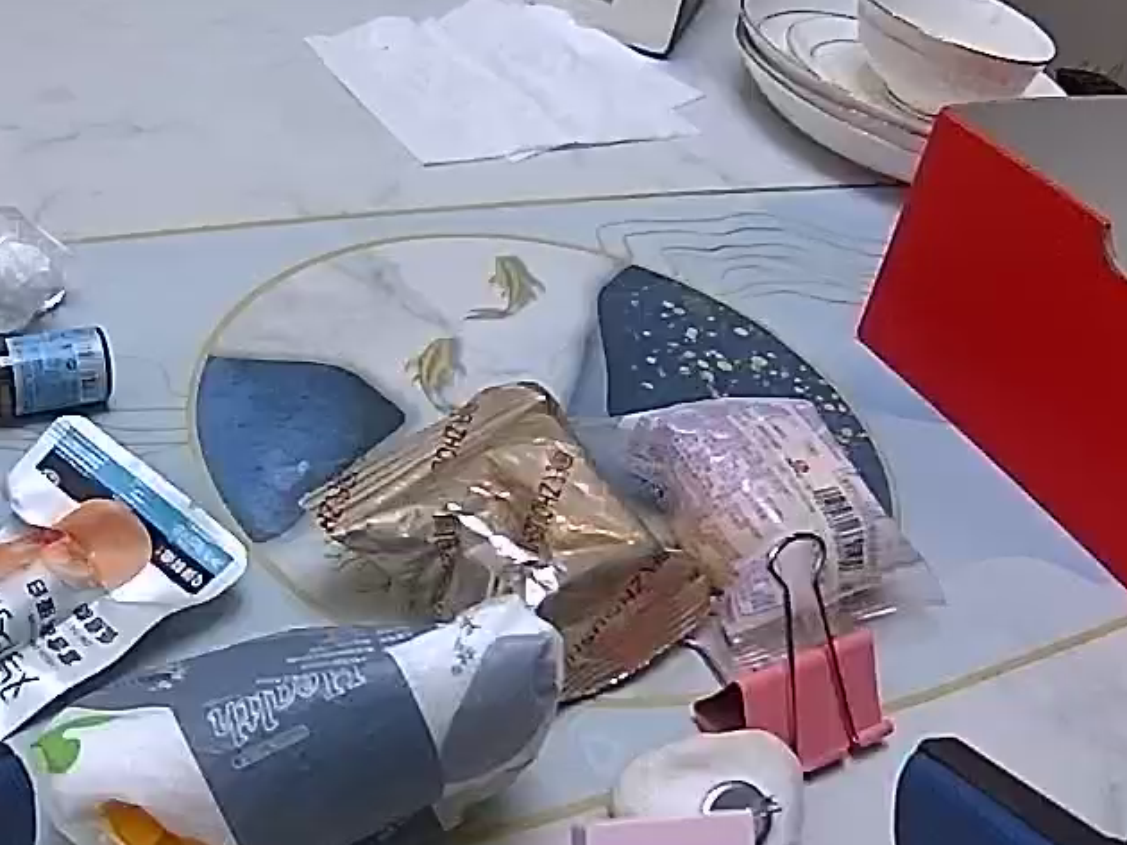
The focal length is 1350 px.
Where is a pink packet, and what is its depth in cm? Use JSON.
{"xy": [779, 496], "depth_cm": 39.5}
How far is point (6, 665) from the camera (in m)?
0.34
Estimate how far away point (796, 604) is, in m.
0.38
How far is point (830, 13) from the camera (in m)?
0.76
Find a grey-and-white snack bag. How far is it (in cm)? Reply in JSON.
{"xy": [305, 765], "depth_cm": 26.7}
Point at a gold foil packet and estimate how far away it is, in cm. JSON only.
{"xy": [483, 523], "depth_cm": 36.0}
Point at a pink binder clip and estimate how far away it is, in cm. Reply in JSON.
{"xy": [805, 675], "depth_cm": 37.3}
